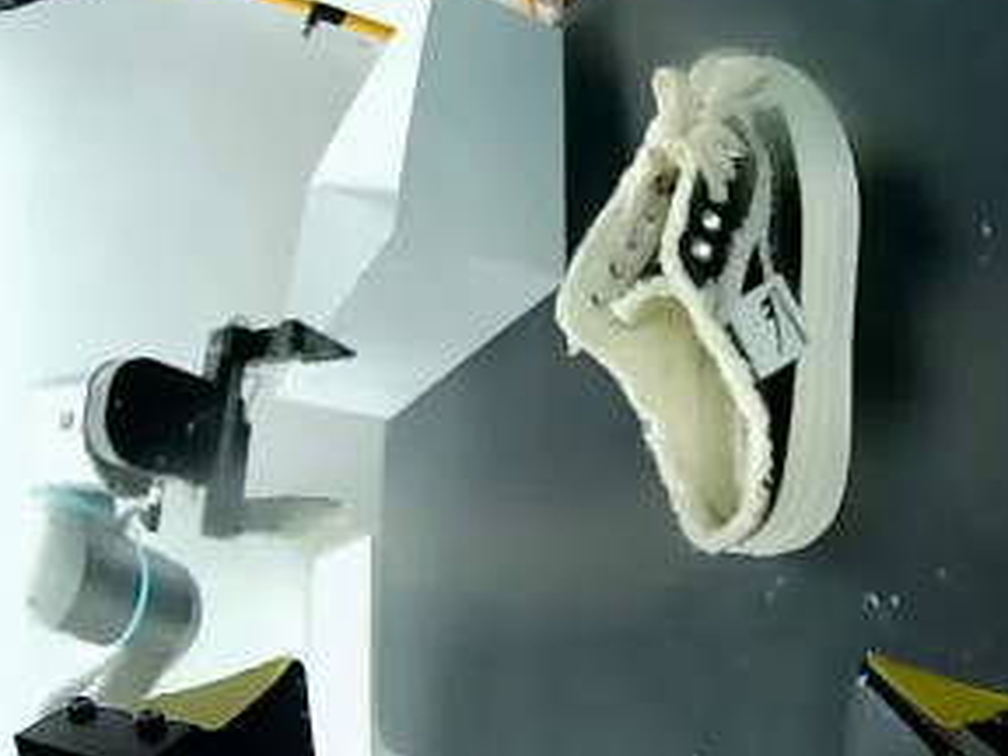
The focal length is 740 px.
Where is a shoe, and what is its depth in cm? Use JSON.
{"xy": [708, 281], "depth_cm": 29.2}
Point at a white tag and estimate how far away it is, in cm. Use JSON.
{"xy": [764, 320], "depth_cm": 30.0}
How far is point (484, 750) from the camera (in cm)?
54.5
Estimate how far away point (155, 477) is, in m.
0.434
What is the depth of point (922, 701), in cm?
9.1
